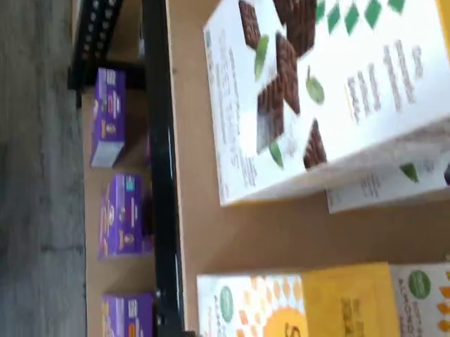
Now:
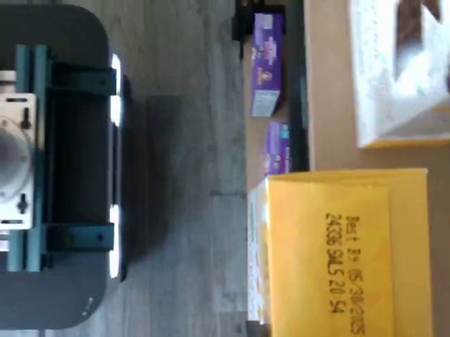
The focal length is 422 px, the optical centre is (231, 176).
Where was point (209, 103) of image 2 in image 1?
[42, 151]
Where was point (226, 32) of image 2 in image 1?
[62, 79]
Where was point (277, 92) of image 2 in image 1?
[121, 143]
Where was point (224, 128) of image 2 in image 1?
[59, 178]
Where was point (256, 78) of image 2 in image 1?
[99, 131]
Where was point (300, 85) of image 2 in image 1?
[167, 147]
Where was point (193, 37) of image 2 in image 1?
[23, 81]
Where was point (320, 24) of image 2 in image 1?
[186, 97]
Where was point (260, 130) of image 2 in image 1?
[100, 181]
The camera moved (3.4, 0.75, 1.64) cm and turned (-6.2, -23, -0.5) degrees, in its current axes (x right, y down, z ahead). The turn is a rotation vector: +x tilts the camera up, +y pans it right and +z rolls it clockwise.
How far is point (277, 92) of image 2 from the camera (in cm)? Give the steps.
In image 1: (121, 143)
Lens distortion: small
Corrected for the turn = (121, 143) rotated by (6.2, 23, 0.5) degrees = (294, 97)
Shift in x = 294 - 277 = 17 px
Pixels from centre = 294 - 231 = 63 px
Depth = (focal length · move right - pixels from centre · move ahead) / shift = (422 · 3.4 - 63 · 1.64) / 17 = (1434.8 - 103.32) / 17 = 1331.48 / 17 = 78.3 cm
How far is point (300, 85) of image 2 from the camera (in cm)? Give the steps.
In image 1: (167, 147)
Lens distortion: small
Corrected for the turn = (167, 147) rotated by (6.2, 23, 0.5) degrees = (340, 99)
Shift in x = 340 - 300 = 40 px
Pixels from centre = 340 - 231 = 109 px
Depth = (focal length · move right - pixels from centre · move ahead) / shift = (422 · 3.4 - 109 · 1.64) / 40 = (1434.8 - 178.76) / 40 = 1256.04 / 40 = 31.4 cm
